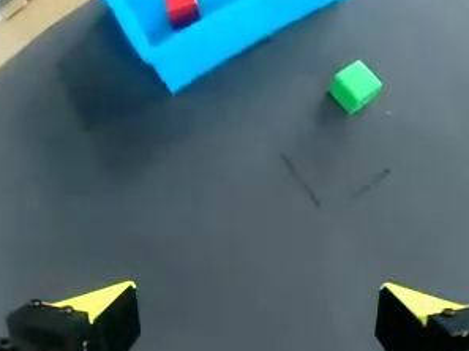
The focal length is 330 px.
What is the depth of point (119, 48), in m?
0.305
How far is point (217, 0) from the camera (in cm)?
31.1
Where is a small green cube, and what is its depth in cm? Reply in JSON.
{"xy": [356, 87], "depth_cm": 25.5}
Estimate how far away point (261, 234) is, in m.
0.257
